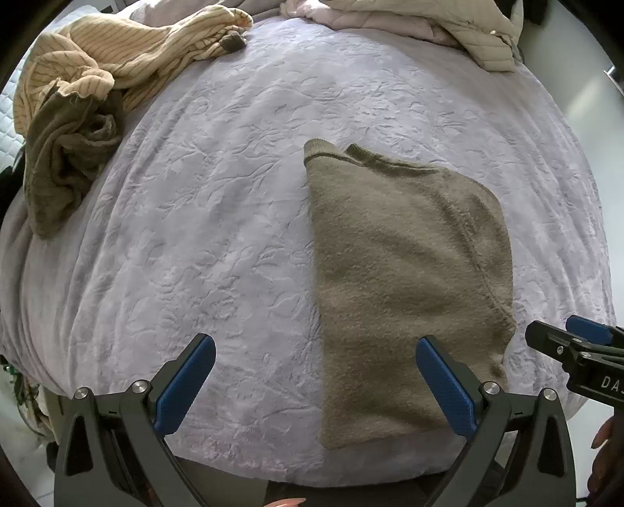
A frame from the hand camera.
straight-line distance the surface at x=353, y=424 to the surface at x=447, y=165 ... 31.2 centimetres
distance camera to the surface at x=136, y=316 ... 22.0 centimetres
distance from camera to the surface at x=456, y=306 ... 18.3 centimetres
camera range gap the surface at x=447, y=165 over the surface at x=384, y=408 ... 9.9 centimetres
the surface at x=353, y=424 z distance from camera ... 16.0 centimetres
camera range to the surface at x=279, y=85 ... 29.5 centimetres
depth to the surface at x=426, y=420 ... 15.4 centimetres
